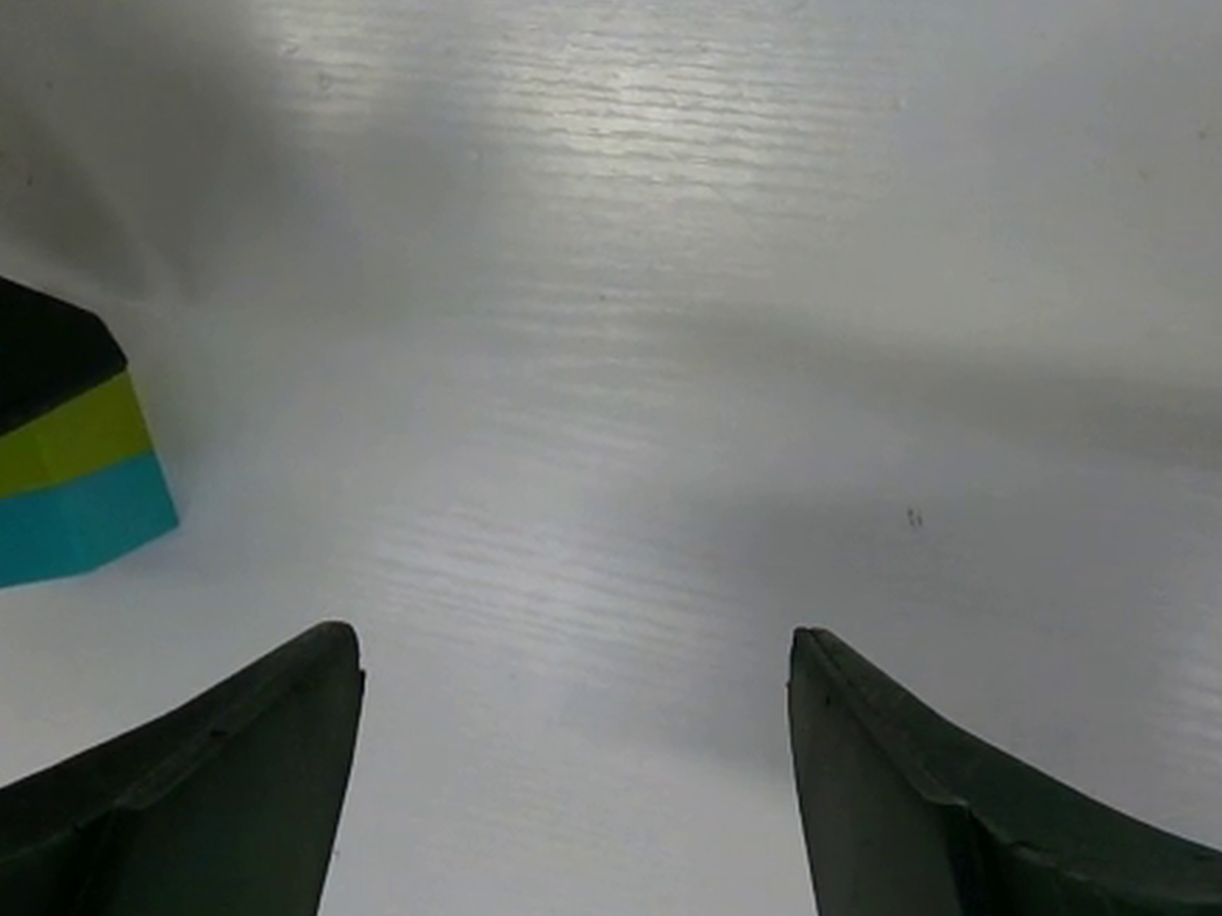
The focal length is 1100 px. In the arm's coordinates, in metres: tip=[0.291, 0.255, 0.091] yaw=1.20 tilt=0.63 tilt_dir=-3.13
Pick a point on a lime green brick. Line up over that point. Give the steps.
Lime green brick: at (96, 430)
Going straight down, the gripper lands at: (687, 504)
Offset right in the picture: about -0.122 m
Offset up in the picture: about 0.013 m
Picture right, in the arm's axes = (cos(yaw), sin(yaw)) = (cos(1.20), sin(1.20)) = (0.362, 0.932)
Picture up, in the arm's axes = (-sin(yaw), cos(yaw)) = (-0.932, 0.362)
Move = offset right * picture right + offset up * picture up = -0.122 * (0.362, 0.932) + 0.013 * (-0.932, 0.362) = (-0.056, -0.109) m
New position = tip + move = (0.291, 0.255) + (-0.056, -0.109) = (0.235, 0.146) m
Distance to move = sqrt((-0.056)^2 + (-0.109)^2) = 0.123 m
Lined up to begin with (within 0.02 m)? 0.123 >= 0.02, so no
